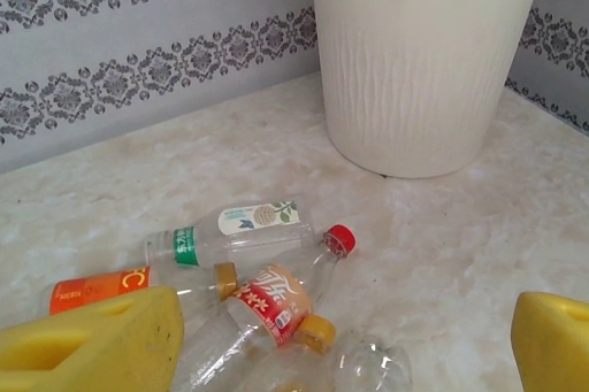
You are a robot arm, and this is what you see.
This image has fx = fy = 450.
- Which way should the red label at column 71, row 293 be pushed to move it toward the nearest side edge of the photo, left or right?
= left
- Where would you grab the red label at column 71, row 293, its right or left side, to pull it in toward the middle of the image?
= right
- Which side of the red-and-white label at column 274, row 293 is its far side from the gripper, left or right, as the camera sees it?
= left
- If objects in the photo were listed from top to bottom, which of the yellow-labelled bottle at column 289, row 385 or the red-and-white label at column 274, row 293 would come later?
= the yellow-labelled bottle
